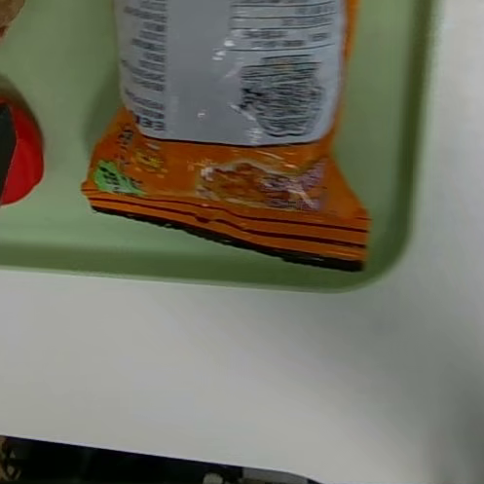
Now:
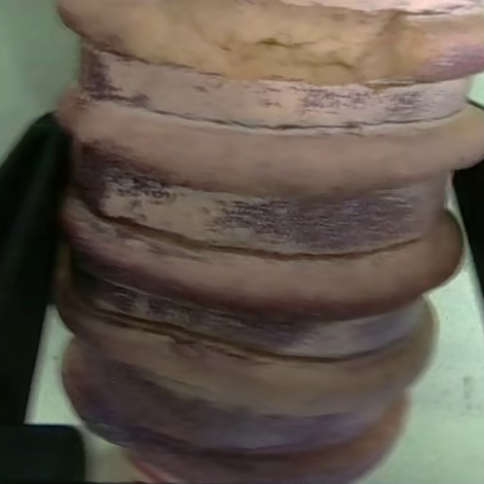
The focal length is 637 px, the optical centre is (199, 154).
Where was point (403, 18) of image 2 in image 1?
out of view
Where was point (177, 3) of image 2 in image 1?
out of view
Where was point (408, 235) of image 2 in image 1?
out of view
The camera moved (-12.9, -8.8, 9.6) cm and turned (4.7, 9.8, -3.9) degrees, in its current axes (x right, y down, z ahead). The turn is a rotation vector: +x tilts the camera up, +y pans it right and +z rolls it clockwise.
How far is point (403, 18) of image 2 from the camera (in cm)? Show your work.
In image 1: out of view, so can't triangulate
Estimated depth ≈ 8.1 cm
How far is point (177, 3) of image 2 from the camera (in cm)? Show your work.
In image 1: out of view, so can't triangulate
Estimated depth ≈ 8.2 cm
